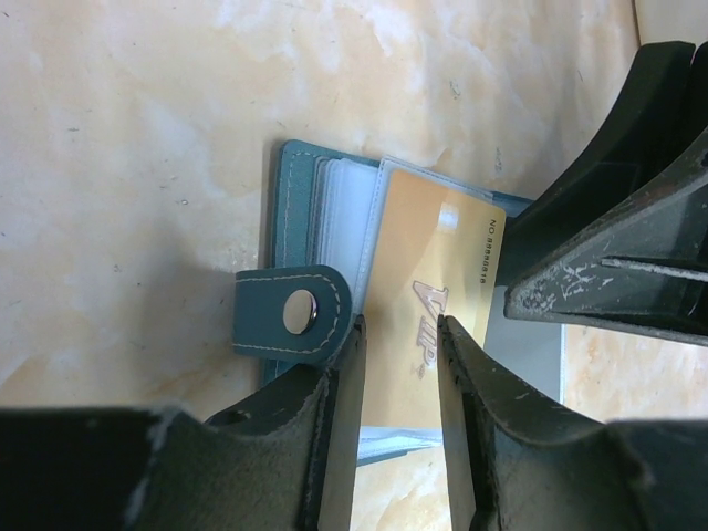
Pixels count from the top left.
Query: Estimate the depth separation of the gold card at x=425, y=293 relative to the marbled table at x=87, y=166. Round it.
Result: 5 centimeters.
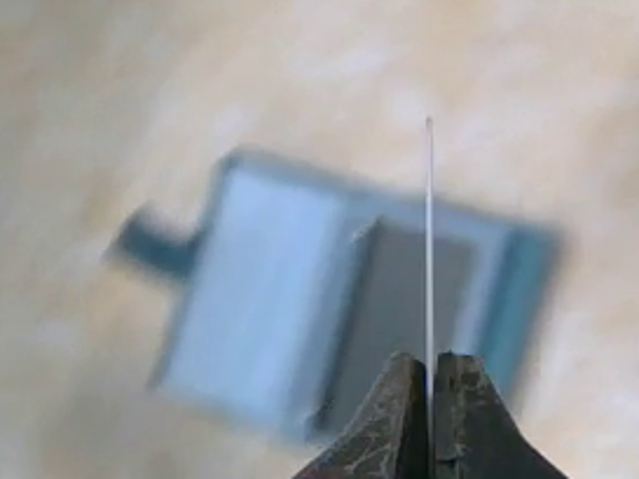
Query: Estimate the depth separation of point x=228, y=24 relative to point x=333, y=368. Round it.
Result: 8 centimeters.
